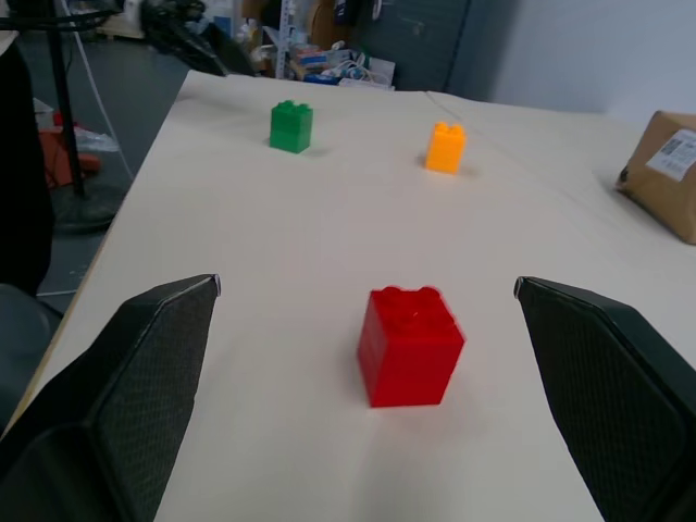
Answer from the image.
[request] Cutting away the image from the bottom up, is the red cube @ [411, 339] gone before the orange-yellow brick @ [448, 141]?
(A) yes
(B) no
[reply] (A)
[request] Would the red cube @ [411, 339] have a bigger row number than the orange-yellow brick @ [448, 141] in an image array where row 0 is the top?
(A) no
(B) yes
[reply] (B)
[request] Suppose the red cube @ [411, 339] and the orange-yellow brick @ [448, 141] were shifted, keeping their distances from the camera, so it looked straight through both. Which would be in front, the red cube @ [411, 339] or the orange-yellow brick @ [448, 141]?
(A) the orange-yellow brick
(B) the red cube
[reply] (B)
